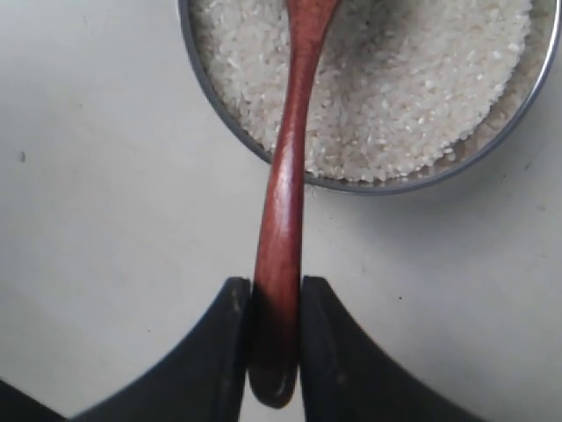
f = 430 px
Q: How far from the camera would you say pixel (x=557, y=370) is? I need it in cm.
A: about 25.2cm
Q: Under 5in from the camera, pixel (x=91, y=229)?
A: no
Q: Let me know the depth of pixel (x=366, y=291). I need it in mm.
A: about 235mm
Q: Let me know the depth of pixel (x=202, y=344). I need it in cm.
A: about 8.2cm
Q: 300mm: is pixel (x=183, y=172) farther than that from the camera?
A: no
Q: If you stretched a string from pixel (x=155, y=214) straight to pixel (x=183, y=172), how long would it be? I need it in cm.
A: about 2.6cm
